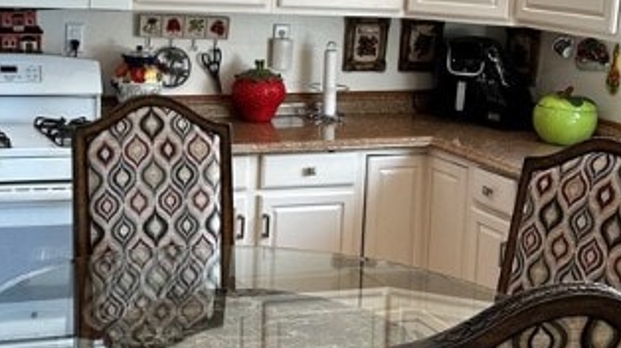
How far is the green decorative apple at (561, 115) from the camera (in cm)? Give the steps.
Edge pixels: (532, 118), (598, 118)
Actual size ≈ 24.2 cm
Size in the image = 598 - 532 = 66 px
Focal length ≈ 1070 px
Distance = focal length × actual size / size in the image = 1070 × 24.2 / 66 = 392.3 cm
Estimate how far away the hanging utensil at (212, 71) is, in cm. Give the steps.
Edge pixels: (214, 42), (215, 93)
Actual size ≈ 20.5 cm
Size in the image = √((215 - 214)² + (93 - 42)²) = 51 px
Distance = focal length × actual size / size in the image = 1070 × 20.5 / 51 = 430.1 cm
